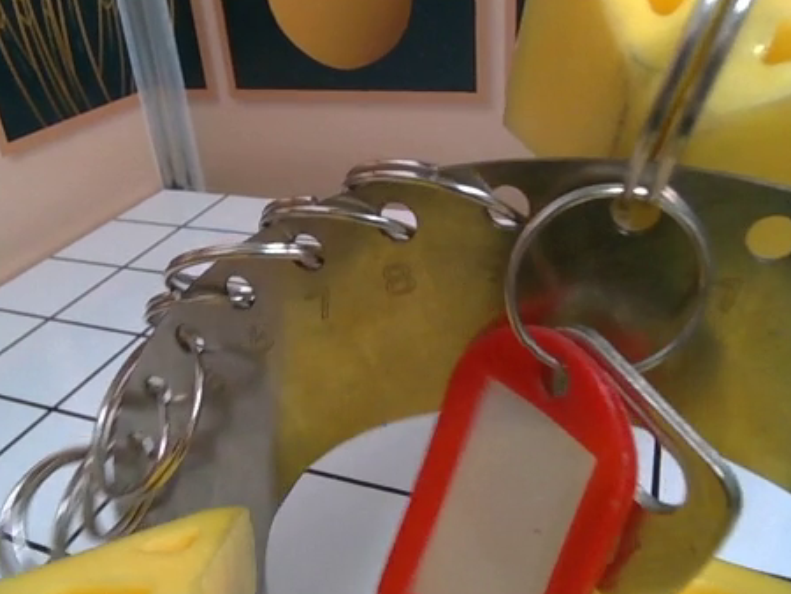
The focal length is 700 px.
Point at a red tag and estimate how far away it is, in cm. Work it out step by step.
Pixel: (508, 538)
Edges: (413, 493), (609, 561)
Apparent size = sqrt((609 - 413)**2 + (561 - 493)**2) = 207 px
True size ~ 2.2 cm
Depth = focal length * true size / apparent size = 700 * 2.2 / 207 = 7.4 cm
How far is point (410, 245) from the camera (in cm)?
7.3
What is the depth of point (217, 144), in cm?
91.7
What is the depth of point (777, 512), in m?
0.367
